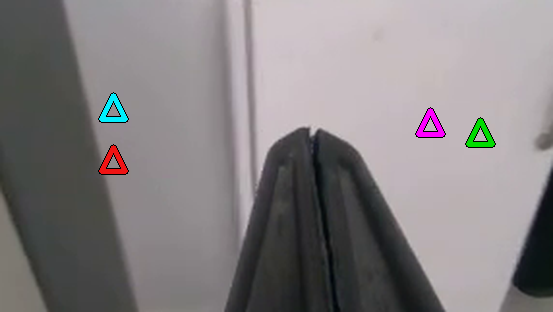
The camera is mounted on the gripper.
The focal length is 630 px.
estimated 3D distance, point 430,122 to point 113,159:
18.6 inches
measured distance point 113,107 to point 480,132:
18.0 inches
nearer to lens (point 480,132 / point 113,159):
point 480,132
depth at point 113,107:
30.7 inches
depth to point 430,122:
19.4 inches
